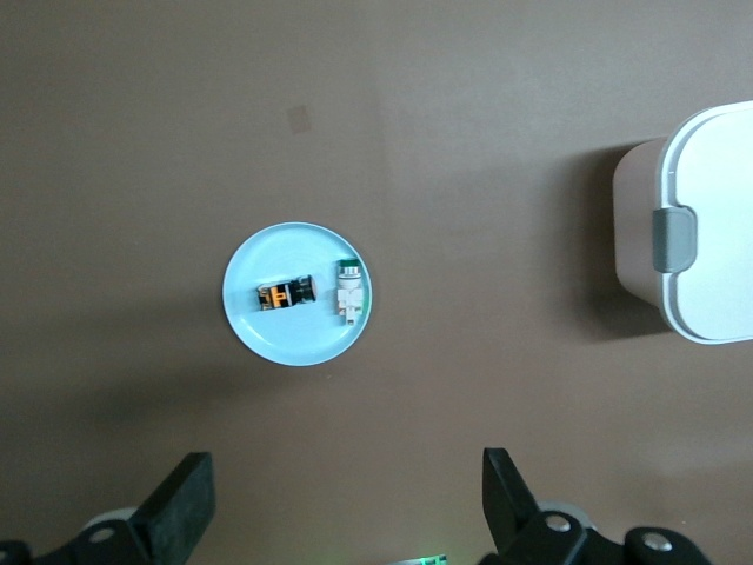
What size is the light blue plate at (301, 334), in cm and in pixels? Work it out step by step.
Real size ~ 18.7 cm
Opposite edges: (222, 294), (371, 294)
Apparent size = 371 - 222 = 149 px
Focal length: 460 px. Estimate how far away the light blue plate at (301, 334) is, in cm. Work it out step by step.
Depth = focal length * real size / apparent size = 460 * 18.7 / 149 = 57.7 cm
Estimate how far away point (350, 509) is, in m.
0.657
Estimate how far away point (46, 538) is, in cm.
63.9
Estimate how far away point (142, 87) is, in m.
0.530
